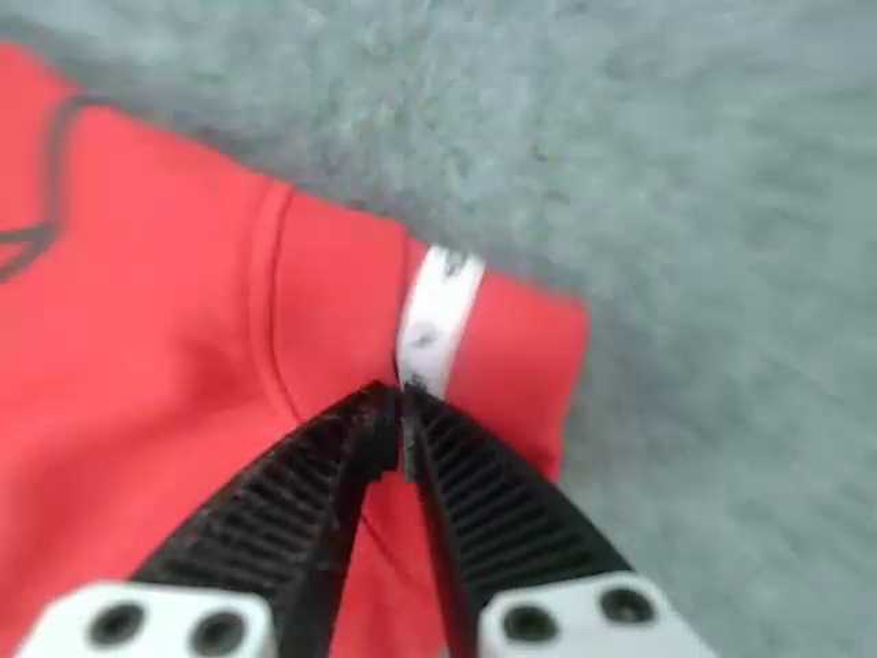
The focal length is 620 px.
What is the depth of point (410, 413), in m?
0.117
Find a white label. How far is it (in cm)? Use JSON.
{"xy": [436, 317], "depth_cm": 11.9}
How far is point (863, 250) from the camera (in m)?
0.119
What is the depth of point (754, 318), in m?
0.123
